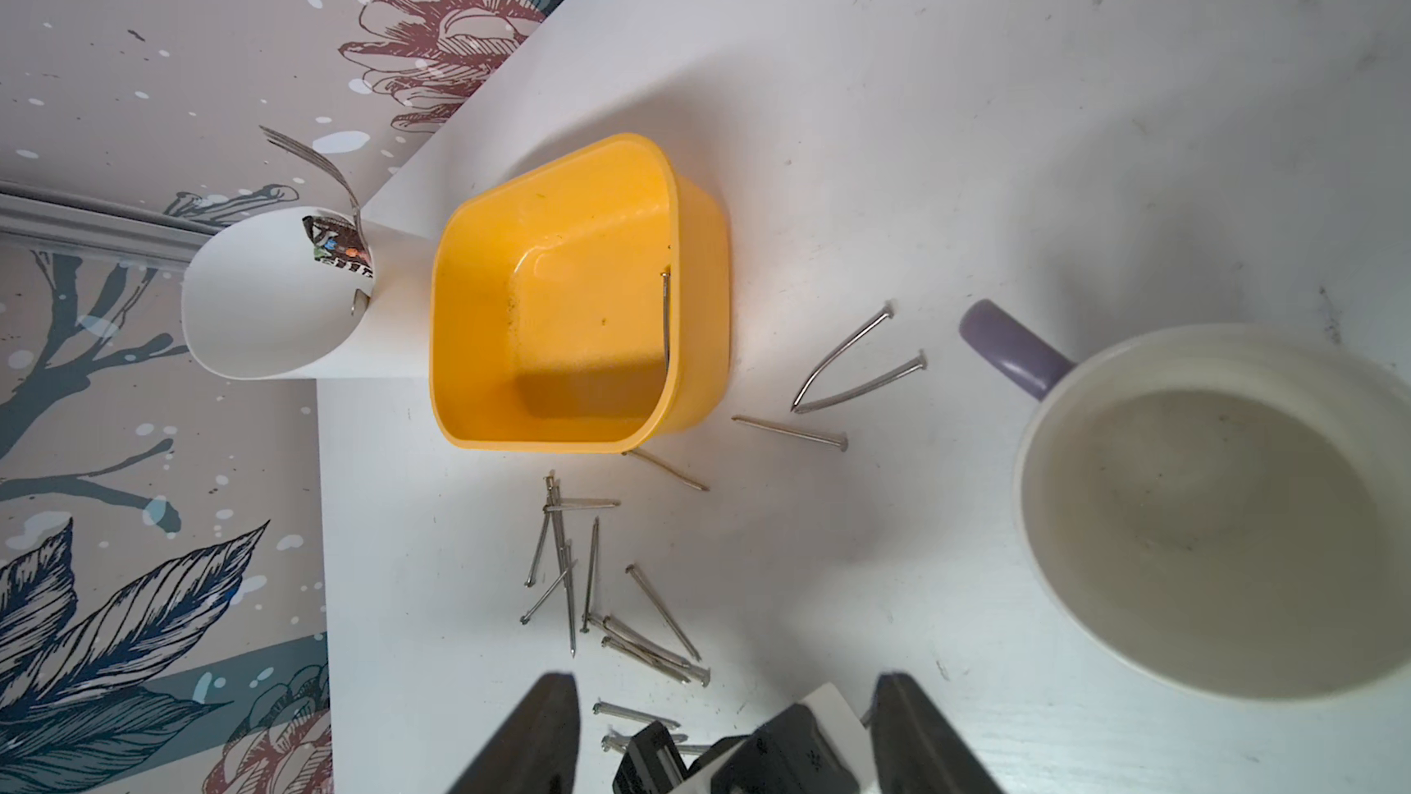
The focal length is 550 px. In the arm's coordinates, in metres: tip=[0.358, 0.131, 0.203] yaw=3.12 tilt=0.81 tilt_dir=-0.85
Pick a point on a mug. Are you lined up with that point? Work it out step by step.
Mug: at (1029, 455)
Spot straight below the gripper: (971, 542)
Error right in the image ≈ 0.037 m
Error up in the image ≈ 0.039 m
Image right, in the arm's axes = (cos(yaw), sin(yaw)) = (cos(3.12), sin(3.12)) = (-1.000, 0.022)
Image up, in the arm's axes = (-sin(yaw), cos(yaw)) = (-0.022, -1.000)
Move = error right * image right + error up * image up = 0.037 * (-1.000, 0.022) + 0.039 * (-0.022, -1.000) = (-0.038, -0.038) m
Goal = tip + move = (0.358, 0.131) + (-0.038, -0.038) = (0.320, 0.093) m
Distance to move = sqrt((-0.038)^2 + (-0.038)^2) = 0.054 m
Lined up (within 0.02 m)? 0.054 >= 0.02, so no
